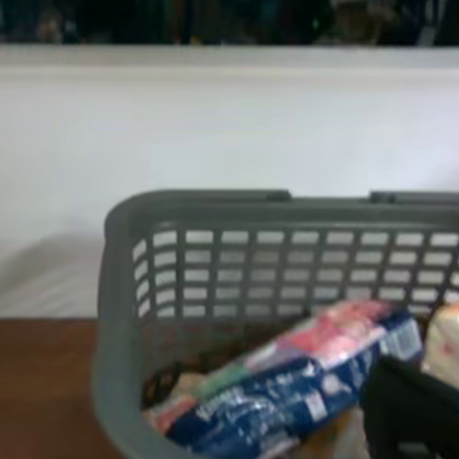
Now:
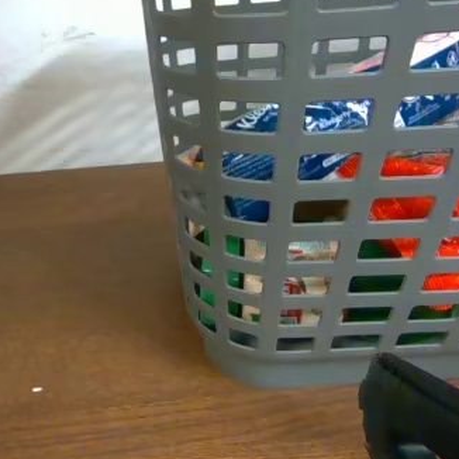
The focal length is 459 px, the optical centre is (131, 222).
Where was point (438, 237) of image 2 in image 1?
out of view
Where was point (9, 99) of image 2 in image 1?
[7, 262]
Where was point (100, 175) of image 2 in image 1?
[83, 330]
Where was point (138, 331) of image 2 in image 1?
out of view
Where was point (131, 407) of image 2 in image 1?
out of view
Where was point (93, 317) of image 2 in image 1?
out of view
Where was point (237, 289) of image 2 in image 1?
out of view
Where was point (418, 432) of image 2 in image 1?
on the gripper
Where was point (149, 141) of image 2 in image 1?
hidden
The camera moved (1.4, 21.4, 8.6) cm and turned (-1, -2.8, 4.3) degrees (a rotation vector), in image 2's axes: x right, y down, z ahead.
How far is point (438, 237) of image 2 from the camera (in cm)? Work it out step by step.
Same point in image 1: out of view, so can't triangulate
Estimated depth ≈ 20.9 cm
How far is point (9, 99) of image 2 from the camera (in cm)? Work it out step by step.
Same point in image 1: (7, 262)
Lens distortion: small
Without the rotation = (7, 262) rotated by (1, 2.8, -4.3) degrees = (34, 262)
Parallax in y = 262 - 99 = 163 px
Pixels from centre = 262 - 222 = 40 px
Depth = (focal length · move down - pixels from centre · move ahead) / parallax = (459 · 21.4 - 40 · 8.6) / 163 = (9822.6 - 344) / 163 = 9478.6 / 163 = 58.2 cm
